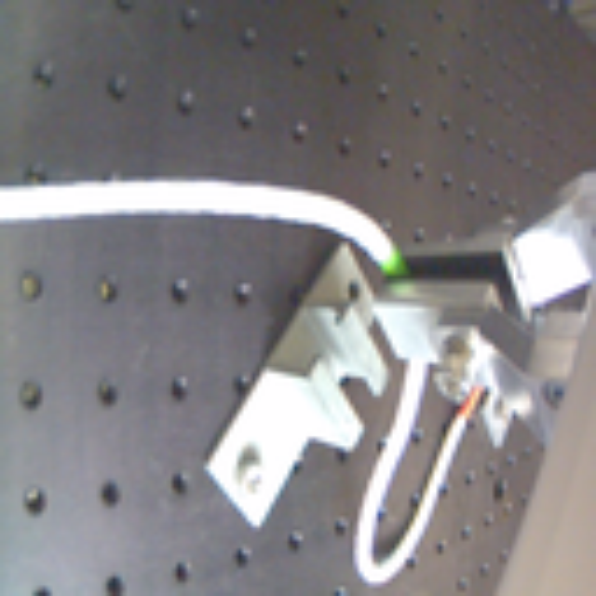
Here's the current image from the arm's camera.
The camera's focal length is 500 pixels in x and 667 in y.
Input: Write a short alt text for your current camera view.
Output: White cables and silver metal brackets against a dark board dotted with holes.
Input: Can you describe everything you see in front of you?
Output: A dark board covered in rows of small holes fills most of the view. Shiny metal brackets are on the right, with a thick white cable coming in from the left and a thinner white cord looping below. A pale, blurry surface is at the lower right edge.
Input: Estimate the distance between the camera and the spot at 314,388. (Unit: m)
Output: 0.160
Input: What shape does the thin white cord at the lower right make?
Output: It bends into a narrow U-shaped loop.
